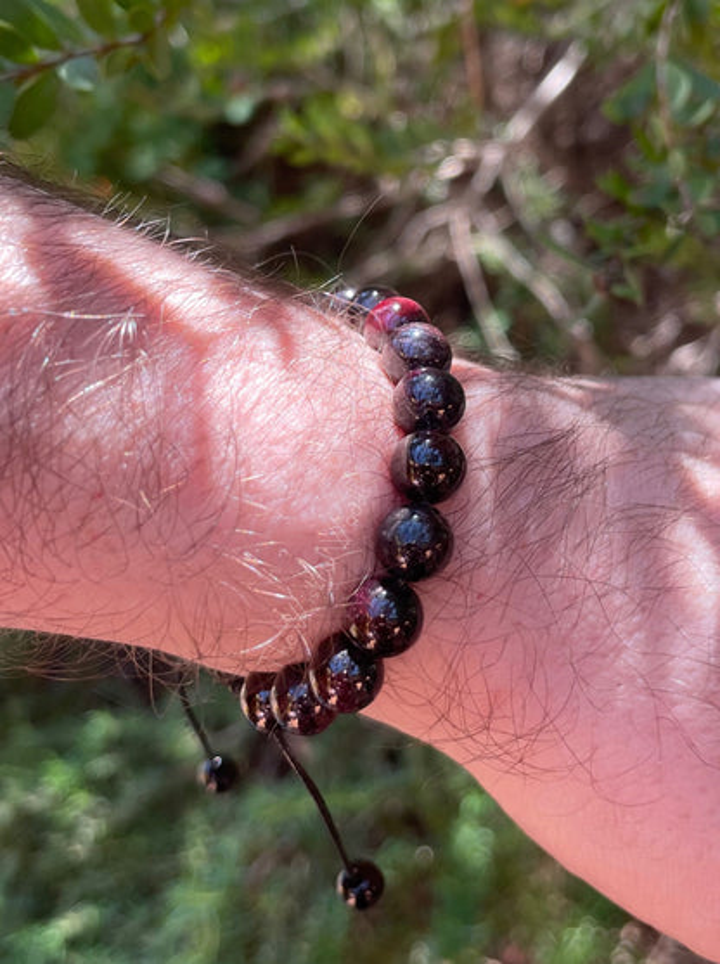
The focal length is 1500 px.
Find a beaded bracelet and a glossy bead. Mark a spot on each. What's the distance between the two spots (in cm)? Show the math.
Beaded bracelet: pixel (397, 558), depth ≈ 20.4 cm
Glossy bead: pixel (385, 616), depth ≈ 20.3 cm
Offset across the image ≈ 0.8 cm
Depth offset = 20.4 − 20.3 = 0.1 cm
Total distance = √(offset across the image² + depth offset²) = √(0.8² + 0.1²) = 0.8 cm
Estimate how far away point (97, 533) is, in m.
0.202
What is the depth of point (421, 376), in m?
0.213
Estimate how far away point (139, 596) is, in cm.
20.7
